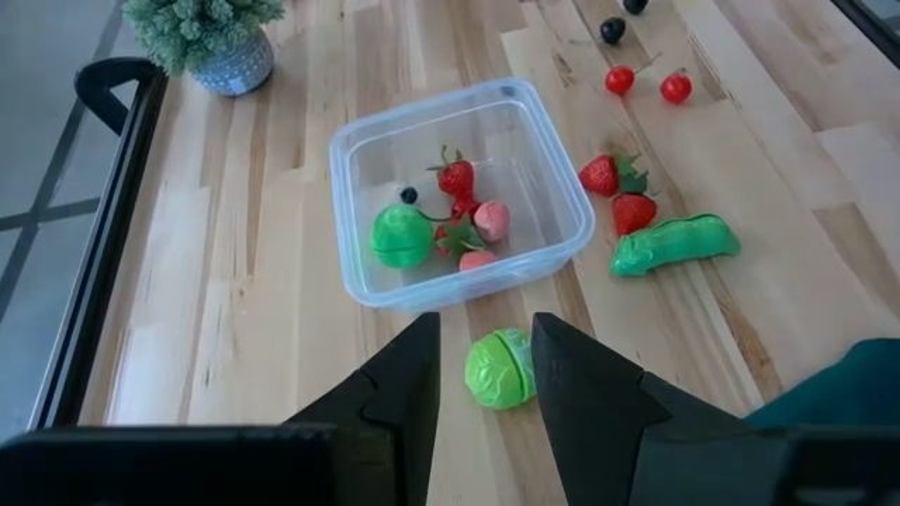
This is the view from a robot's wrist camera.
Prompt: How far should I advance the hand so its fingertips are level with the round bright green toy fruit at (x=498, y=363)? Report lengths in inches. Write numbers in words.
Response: six inches

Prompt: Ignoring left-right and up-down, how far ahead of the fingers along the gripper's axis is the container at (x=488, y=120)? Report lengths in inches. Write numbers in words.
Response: thirteen inches

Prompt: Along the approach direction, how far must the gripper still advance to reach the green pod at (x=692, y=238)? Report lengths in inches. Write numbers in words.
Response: eight inches

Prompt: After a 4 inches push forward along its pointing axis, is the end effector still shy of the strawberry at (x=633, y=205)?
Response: yes

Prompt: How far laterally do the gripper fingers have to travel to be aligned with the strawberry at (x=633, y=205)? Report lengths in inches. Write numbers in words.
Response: right: five inches

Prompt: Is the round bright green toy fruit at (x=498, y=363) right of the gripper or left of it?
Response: right

